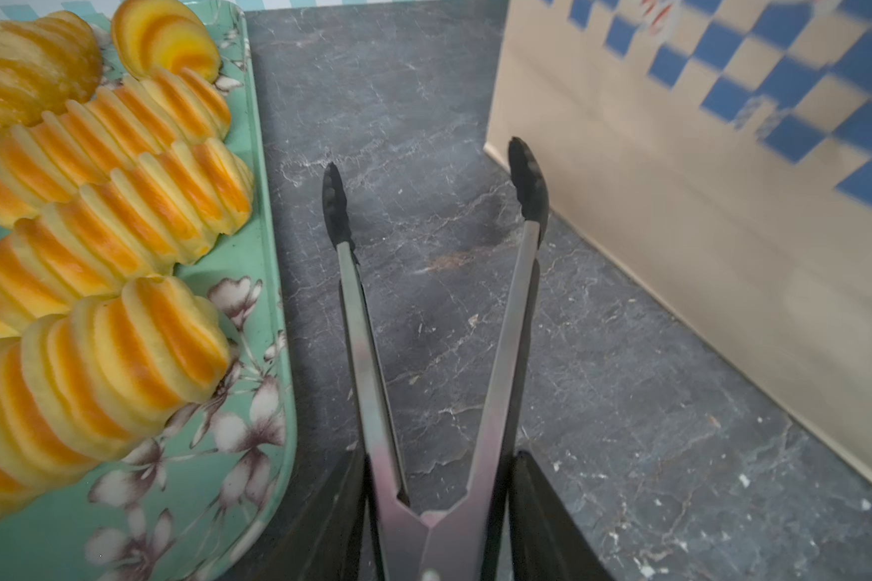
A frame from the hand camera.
From this vantage point, how far off is the green floral tray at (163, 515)? (Unit: millimeters)

144 mm

Give the lateral move that would center the gripper on the paper bag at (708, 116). (Unit: millimeters)

119 mm right

Quick one: lateral offset from the jaws to the green floral tray? (Unit: millimeters)

116 mm left

Need the vertical delta between the gripper's pointing axis and the paper bag in end-effector coordinates. (Unit: millimeters)

83 mm up

Advance the TCP 200 mm along its approach direction: would it remain short of the paper bag? (Y/N)

N

